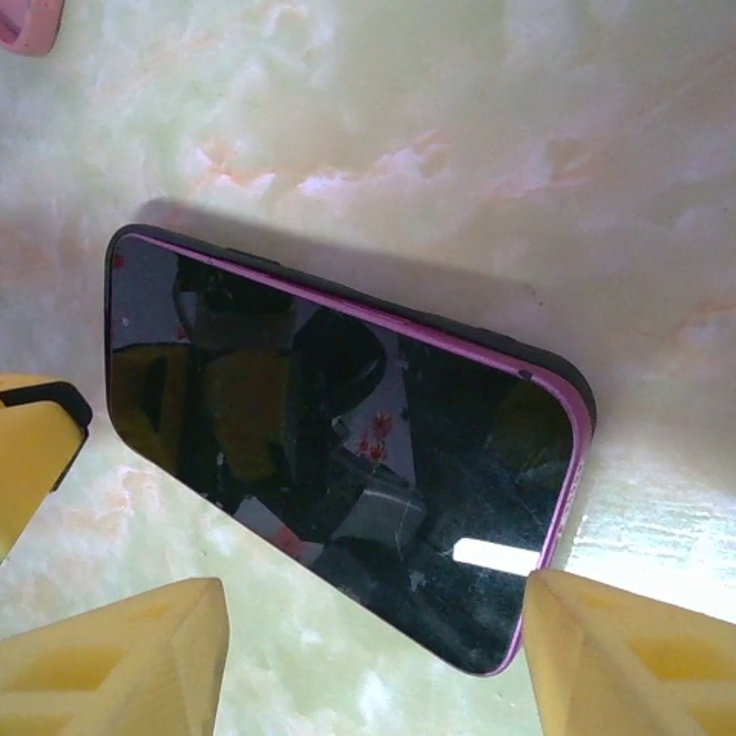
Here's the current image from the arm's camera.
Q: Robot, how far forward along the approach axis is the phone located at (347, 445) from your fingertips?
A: 2.1 in
